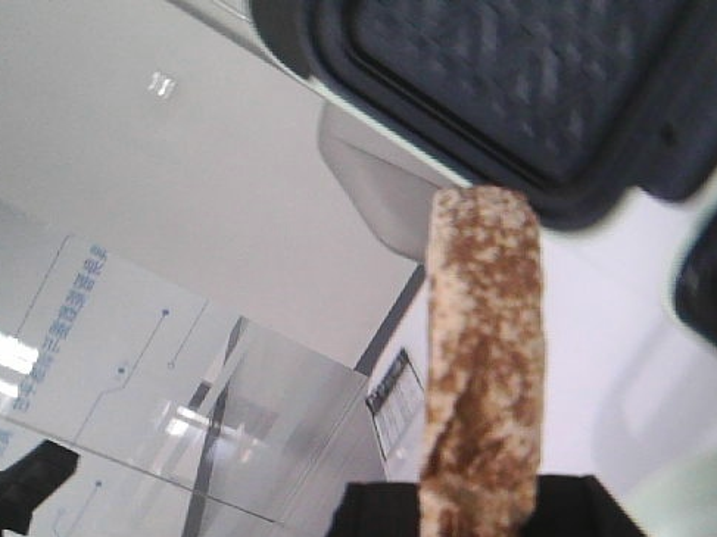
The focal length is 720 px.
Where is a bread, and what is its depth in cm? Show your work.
Location: (485, 271)
Endpoints: (424, 445), (539, 448)
Span in pixels = sqrt((539 - 424)**2 + (448 - 445)**2) = 115 px
Actual span ~ 1.4 cm
Distance from the camera = focal length * actual span / span in pixels = 720 * 1.4 / 115 = 8.8 cm
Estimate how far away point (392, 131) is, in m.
0.273
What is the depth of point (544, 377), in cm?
9.1
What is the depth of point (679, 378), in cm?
34.5
